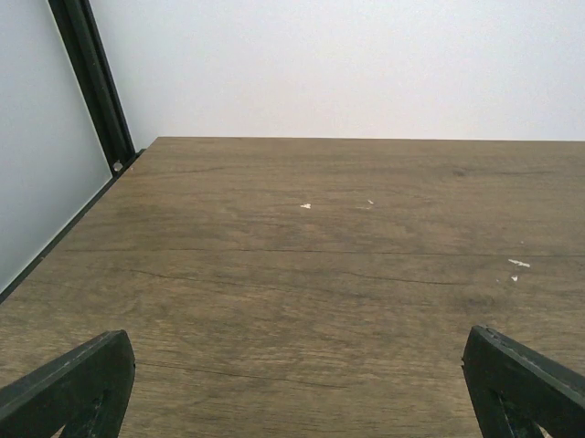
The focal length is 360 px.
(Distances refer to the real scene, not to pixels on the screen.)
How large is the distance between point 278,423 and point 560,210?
0.320 metres

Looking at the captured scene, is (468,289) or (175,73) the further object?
(175,73)

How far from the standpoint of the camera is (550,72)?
1.357 feet

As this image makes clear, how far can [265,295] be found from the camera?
0.843ft

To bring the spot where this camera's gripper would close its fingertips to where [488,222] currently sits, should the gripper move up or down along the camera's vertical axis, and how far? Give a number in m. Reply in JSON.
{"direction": "up", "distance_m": 0.035}

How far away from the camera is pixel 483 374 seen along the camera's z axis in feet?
0.281

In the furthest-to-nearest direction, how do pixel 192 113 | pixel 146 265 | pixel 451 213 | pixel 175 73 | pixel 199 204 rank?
pixel 192 113
pixel 175 73
pixel 199 204
pixel 451 213
pixel 146 265

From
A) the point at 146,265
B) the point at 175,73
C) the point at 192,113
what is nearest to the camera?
the point at 146,265

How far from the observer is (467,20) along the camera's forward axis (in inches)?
15.28

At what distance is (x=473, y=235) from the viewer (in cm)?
30.6

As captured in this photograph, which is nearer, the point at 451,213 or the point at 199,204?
the point at 451,213

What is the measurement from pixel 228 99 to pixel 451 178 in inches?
11.29

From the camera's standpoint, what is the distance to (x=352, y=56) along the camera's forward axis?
418mm

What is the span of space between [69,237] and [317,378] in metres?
0.254

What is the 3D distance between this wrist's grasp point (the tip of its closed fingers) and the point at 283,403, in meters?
0.117

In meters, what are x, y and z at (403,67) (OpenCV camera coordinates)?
(0.127, -0.183, 0.422)

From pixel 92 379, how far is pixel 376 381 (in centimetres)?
16.3

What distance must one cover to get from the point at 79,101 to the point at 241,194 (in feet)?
0.813

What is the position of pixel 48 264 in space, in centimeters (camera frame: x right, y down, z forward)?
(-20.1, 3.4, 28.8)

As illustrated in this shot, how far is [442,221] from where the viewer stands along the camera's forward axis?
12.72 inches

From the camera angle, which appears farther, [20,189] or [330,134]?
[330,134]

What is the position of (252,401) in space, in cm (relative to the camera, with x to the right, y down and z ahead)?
(-2.4, 9.8, 19.5)

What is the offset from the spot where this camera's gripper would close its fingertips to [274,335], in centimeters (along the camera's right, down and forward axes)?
(-1.4, 3.8, 13.4)

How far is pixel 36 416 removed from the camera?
6.2cm

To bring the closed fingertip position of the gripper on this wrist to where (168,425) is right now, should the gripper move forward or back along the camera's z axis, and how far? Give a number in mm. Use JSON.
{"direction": "forward", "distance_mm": 90}

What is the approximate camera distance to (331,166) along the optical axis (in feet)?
1.362

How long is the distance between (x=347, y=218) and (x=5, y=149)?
32.7cm
